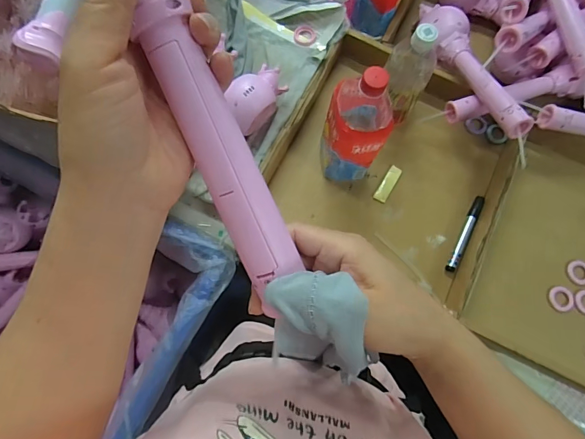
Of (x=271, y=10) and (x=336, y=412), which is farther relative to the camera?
(x=271, y=10)

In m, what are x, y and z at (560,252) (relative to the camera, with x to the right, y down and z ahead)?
(0.435, 0.054, 0.623)

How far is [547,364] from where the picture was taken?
1.890ft

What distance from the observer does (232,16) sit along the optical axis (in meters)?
0.63

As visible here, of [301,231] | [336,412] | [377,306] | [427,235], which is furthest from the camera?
[427,235]

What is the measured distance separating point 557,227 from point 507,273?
4.59 inches

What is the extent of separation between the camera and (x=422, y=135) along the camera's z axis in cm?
65.9

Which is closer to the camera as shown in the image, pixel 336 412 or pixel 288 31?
pixel 336 412

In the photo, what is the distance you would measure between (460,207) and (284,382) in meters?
0.45

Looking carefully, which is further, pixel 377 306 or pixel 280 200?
pixel 280 200

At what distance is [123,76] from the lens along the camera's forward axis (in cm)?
17.1

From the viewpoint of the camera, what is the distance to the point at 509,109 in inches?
21.03

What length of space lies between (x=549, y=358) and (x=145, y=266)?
617mm

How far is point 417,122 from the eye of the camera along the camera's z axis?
26.14 inches

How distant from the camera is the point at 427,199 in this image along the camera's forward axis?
63.3 cm

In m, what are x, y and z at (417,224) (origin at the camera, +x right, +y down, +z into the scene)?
(0.204, 0.008, 0.625)

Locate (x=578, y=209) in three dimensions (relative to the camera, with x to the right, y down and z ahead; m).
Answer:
(0.466, -0.016, 0.626)

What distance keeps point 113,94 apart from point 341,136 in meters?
0.37

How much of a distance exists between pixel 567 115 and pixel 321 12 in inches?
16.51

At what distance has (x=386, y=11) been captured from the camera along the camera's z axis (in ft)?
2.12

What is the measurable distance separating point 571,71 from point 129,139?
68.9 cm

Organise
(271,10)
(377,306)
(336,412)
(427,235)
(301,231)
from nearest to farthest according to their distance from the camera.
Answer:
(377,306) → (301,231) → (336,412) → (427,235) → (271,10)

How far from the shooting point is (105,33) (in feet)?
0.54
